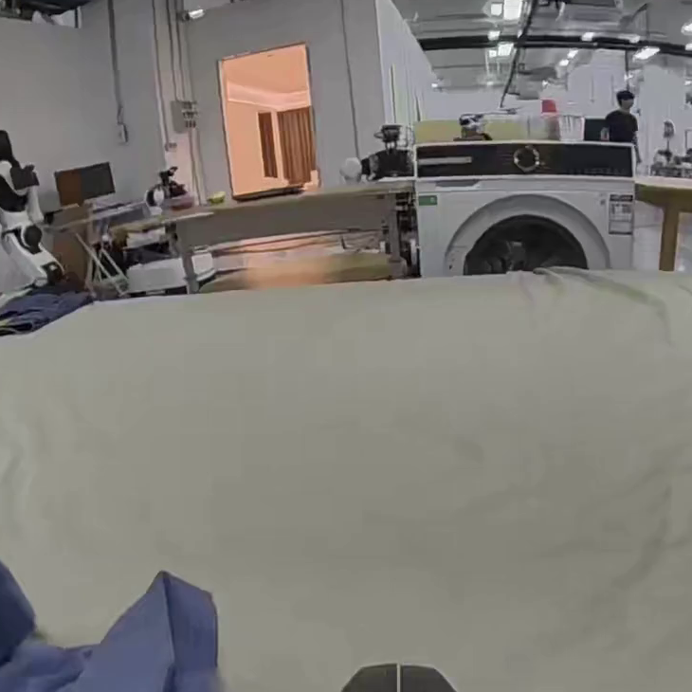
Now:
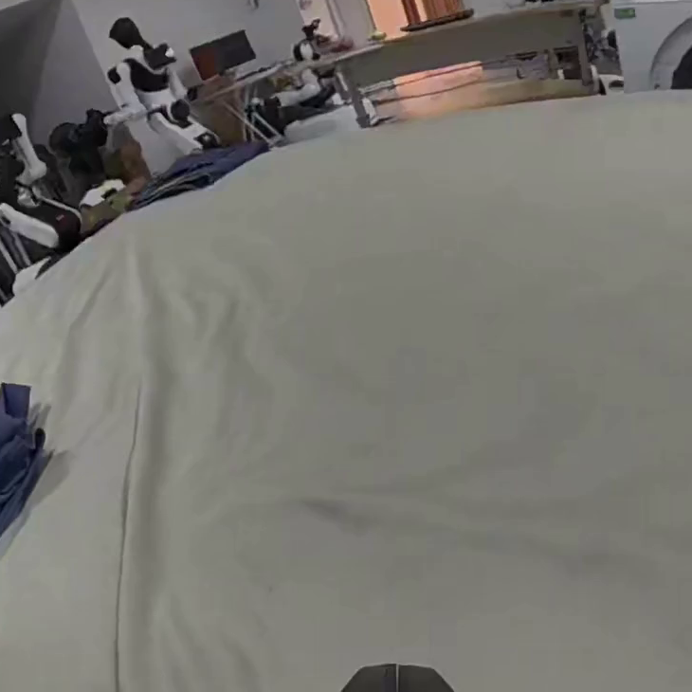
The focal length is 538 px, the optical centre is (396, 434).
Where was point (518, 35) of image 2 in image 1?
[334, 214]
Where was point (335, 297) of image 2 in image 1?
[91, 467]
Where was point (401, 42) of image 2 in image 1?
[231, 211]
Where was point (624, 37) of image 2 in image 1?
[424, 222]
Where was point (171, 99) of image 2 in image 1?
[26, 222]
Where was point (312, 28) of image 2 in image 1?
[168, 174]
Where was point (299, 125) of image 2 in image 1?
[140, 268]
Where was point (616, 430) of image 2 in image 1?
[248, 589]
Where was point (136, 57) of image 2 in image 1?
[3, 173]
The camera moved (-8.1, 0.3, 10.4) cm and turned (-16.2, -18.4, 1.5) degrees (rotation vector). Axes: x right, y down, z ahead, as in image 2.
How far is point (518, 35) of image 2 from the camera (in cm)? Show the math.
Match in image 1: (334, 214)
Lens distortion: too large to triangulate
Estimated depth ~ 118.2 cm
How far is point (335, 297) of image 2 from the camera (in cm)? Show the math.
Match in image 1: (91, 467)
Lens distortion: too large to triangulate
Estimated depth ~ 40.0 cm
